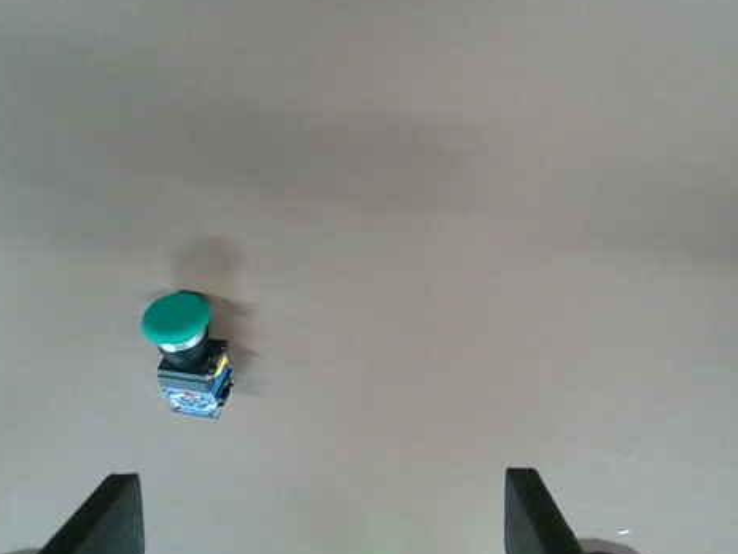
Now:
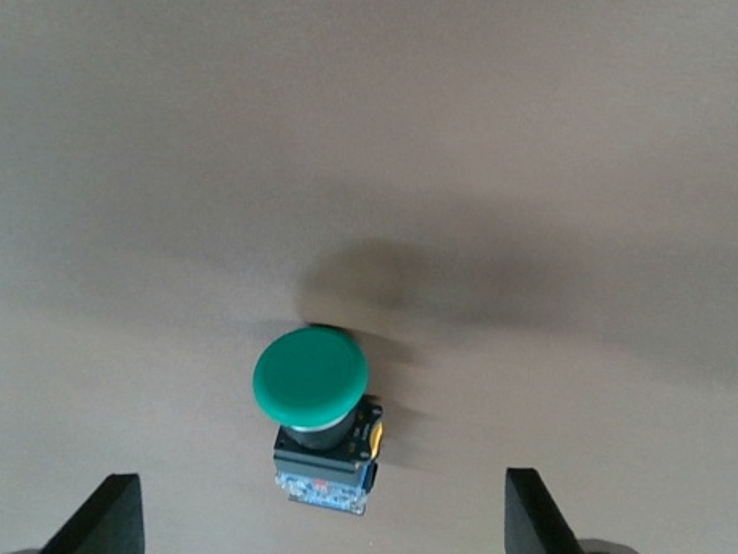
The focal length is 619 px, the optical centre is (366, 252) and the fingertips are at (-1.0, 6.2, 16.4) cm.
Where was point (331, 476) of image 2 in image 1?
[194, 387]
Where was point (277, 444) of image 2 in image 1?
[160, 367]
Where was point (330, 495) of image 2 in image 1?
[195, 404]
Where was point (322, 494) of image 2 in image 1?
[190, 403]
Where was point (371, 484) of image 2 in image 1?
[224, 395]
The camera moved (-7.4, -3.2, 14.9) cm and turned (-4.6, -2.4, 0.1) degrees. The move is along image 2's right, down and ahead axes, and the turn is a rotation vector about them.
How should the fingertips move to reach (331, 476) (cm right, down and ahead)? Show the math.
Match in image 1: (194, 387)
Lens distortion: small
With the camera's turn undone = (194, 387) rotated by (4.6, 2.4, -0.1) degrees = (224, 335)
Disparity in y = 335 - 476 = -141 px
Pixels from centre = 335 - 252 = 83 px
Depth = (focal length · move down - pixels from centre · move ahead) / disparity = (619 · (-3.2) - 83 · 14.9) / (-141) = (-1980.8 - 1236.7) / (-141) = -3217.5 / (-141) = 22.8 cm
Right of the camera = (x - centre x) · depth / focal length = (331 - 366) · 22.8 / 619 = -1.3 cm
Down from the camera = (y - centre y) · depth / focal length = (476 - 252) · 22.8 / 619 = 8.3 cm
From the fingertips = (right, down, depth) - fingertips = (-1.3, 8.3, 22.8) - (-1.0, 6.2, 16.4) = (-0.3, 2.1, 6.4) cm
Is that point where the fingertips would close? no
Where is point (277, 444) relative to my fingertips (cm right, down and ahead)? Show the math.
Match in image 1: (160, 367)
Lens distortion: small
With the camera's turn undone = (160, 367) rotated by (4.6, 2.4, -0.1) degrees = (191, 315)
Disparity in y = 315 - 444 = -129 px
Pixels from centre = 315 - 252 = 63 px
Depth = (focal length · move down - pixels from centre · move ahead) / disparity = (619 · (-3.2) - 63 · 14.9) / (-129) = (-1980.8 - 938.7) / (-129) = -2919.5 / (-129) = 22.6 cm
Right of the camera = (x - centre x) · depth / focal length = (277 - 366) · 22.6 / 619 = -3.2 cm
Down from the camera = (y - centre y) · depth / focal length = (444 - 252) · 22.6 / 619 = 7.0 cm
From the fingertips = (right, down, depth) - fingertips = (-3.2, 7.0, 22.6) - (-1.0, 6.2, 16.4) = (-2.2, 0.8, 6.2) cm
Is that point where the fingertips would close? no
